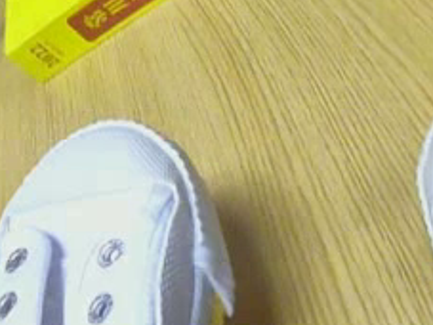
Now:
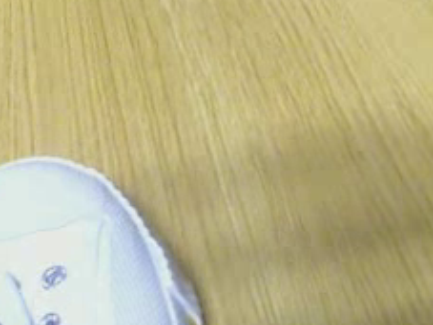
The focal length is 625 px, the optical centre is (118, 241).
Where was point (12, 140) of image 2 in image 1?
[403, 102]
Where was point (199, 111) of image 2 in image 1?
out of view
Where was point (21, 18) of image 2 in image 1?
out of view
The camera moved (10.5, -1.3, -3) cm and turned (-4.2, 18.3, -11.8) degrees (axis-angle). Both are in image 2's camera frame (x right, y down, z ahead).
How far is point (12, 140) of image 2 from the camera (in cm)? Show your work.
Match in image 1: (403, 102)
Lens distortion: too large to triangulate
Depth by eye ≈ 29.5 cm
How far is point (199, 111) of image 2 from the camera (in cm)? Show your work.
Match in image 1: out of view, so can't triangulate
Depth by eye ≈ 27.0 cm
